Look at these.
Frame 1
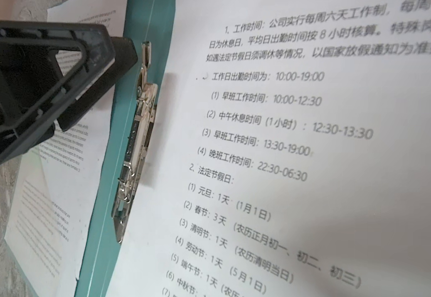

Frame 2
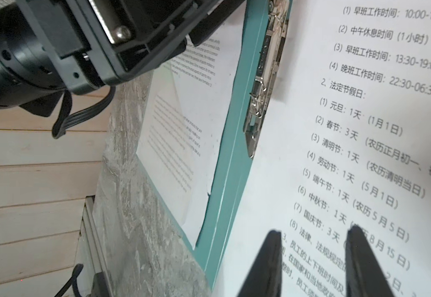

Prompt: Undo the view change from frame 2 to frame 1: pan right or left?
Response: left

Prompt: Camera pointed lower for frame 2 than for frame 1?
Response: yes

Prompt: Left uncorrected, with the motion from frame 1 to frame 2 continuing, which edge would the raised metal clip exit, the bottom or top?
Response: top

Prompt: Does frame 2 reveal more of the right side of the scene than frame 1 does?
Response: no

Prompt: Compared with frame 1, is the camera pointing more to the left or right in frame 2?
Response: left

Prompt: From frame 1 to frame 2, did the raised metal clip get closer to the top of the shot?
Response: yes

